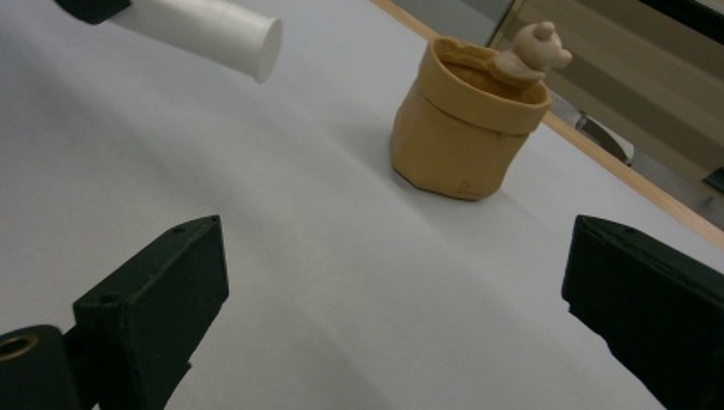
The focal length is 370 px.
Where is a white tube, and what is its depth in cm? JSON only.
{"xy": [209, 28], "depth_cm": 13.8}
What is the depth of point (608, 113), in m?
1.18
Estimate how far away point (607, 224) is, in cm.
8.2
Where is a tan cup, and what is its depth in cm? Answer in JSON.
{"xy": [468, 115], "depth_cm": 19.5}
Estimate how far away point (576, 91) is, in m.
1.21
